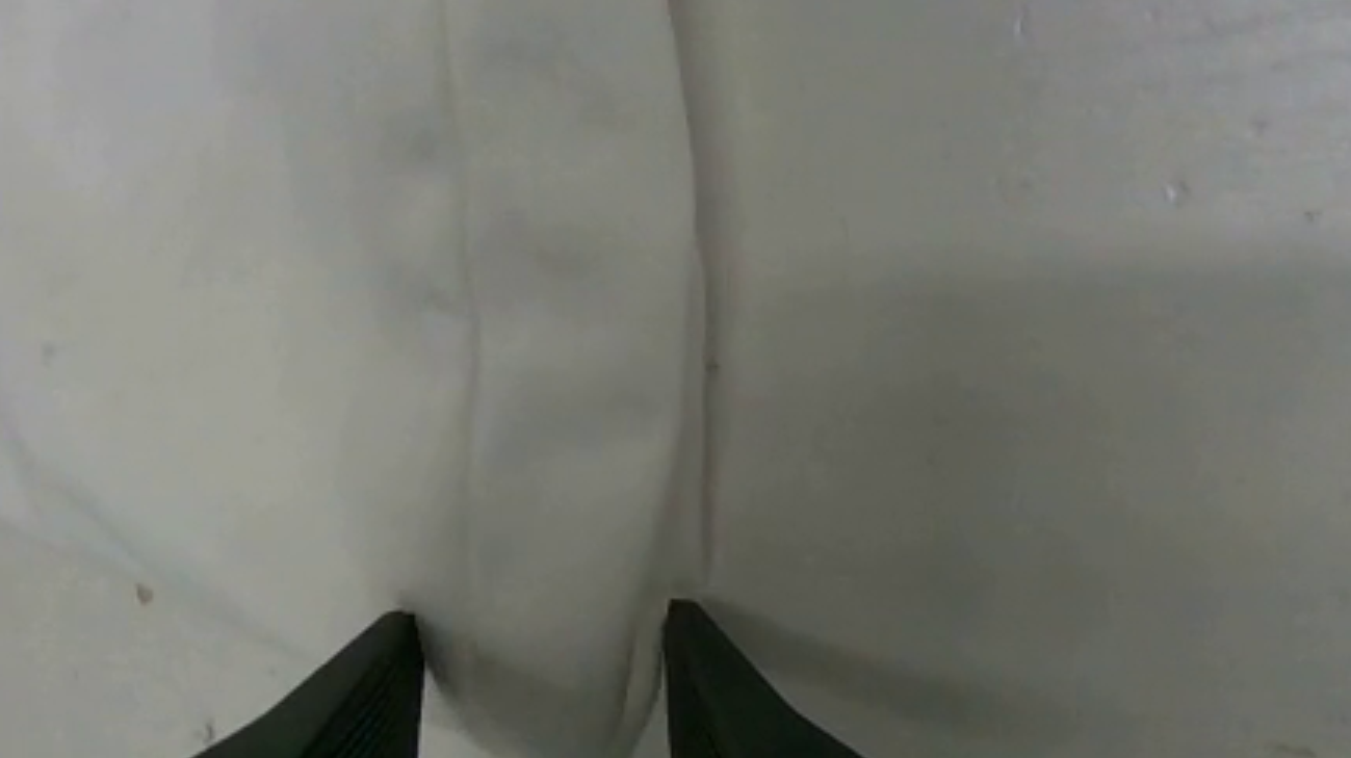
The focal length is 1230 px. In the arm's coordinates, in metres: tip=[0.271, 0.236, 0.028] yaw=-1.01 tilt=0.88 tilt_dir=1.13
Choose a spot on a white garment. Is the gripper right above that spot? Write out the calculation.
White garment: at (151, 123)
Going straight down, the gripper lands at: (555, 628)
Gap right in the picture ~ -0.074 m
Gap up in the picture ~ 0.067 m
Picture right, in the arm's axes = (cos(yaw), sin(yaw)) = (cos(-1.01), sin(-1.01)) = (0.532, -0.847)
Picture up, in the arm's axes = (-sin(yaw), cos(yaw)) = (0.847, 0.532)
Move = gap right * picture right + gap up * picture up = -0.074 * (0.532, -0.847) + 0.067 * (0.847, 0.532) = (0.017, 0.098) m
Target = tip + move = (0.271, 0.236) + (0.017, 0.098) = (0.288, 0.334) m
Length of the move = sqrt(0.017**2 + 0.098**2) = 0.099 m
Lined up (within 0.02 m)? 0.099 >= 0.02, so no
